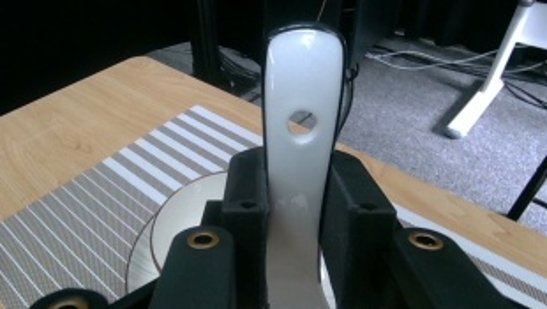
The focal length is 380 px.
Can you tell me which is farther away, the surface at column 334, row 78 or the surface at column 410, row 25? The more distant is the surface at column 410, row 25.
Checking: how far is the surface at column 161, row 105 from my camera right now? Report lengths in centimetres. 51.8 cm, roughly.
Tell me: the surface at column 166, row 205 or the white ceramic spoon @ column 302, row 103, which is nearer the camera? Looks like the white ceramic spoon @ column 302, row 103.
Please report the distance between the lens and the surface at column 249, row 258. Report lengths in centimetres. Approximately 7.6 cm.
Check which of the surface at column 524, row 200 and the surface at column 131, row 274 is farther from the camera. The surface at column 524, row 200 is the farther one.
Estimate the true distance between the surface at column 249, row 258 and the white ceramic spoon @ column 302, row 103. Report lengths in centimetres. Just about 3.6 cm.
